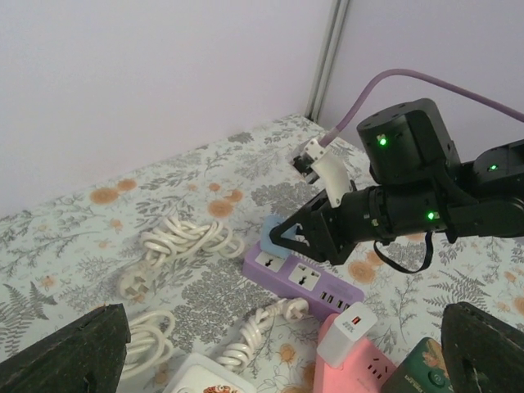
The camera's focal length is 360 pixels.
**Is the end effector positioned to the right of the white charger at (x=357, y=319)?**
no

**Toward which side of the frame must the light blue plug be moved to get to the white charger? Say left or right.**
right

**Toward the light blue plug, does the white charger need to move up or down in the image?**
up

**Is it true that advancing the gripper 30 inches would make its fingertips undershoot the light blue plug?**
no

